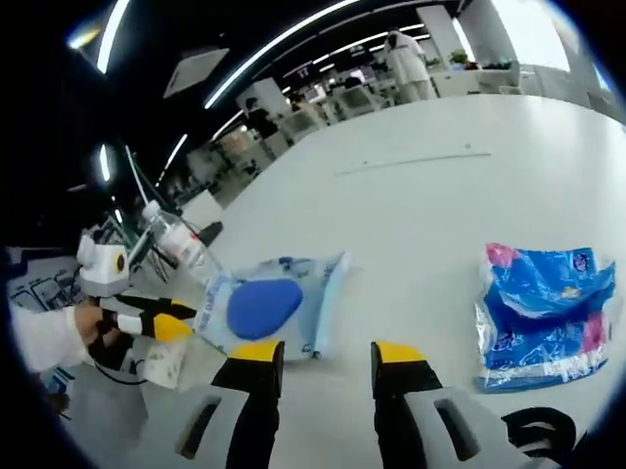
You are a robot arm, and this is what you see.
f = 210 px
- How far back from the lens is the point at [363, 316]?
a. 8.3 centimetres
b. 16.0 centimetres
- b. 16.0 centimetres
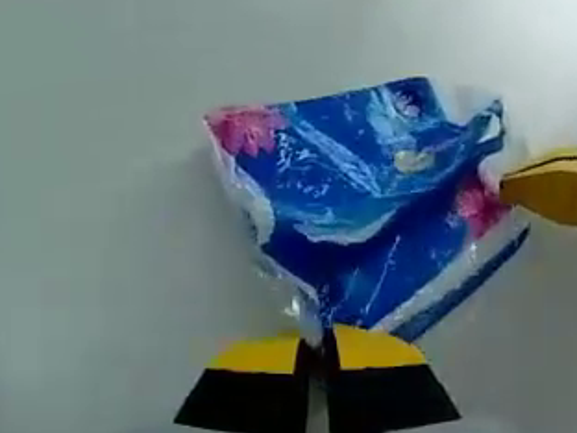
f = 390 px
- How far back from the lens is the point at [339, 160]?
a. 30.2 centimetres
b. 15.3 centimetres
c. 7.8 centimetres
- b. 15.3 centimetres
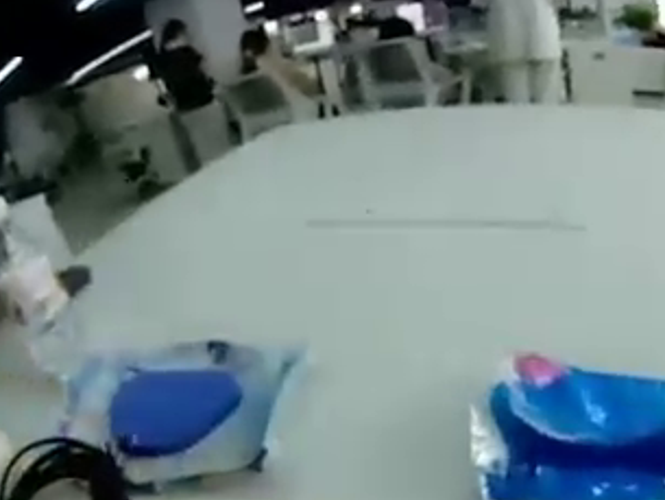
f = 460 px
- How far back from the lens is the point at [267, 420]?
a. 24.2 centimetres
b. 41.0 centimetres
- a. 24.2 centimetres
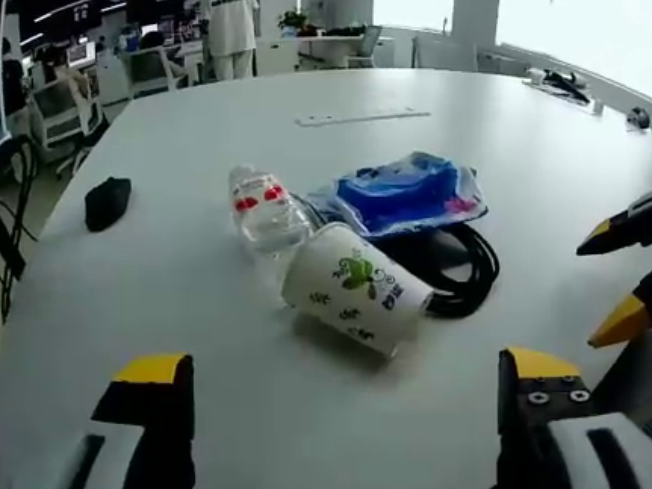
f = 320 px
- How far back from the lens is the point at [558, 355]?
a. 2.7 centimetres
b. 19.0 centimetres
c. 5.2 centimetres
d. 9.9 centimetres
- b. 19.0 centimetres
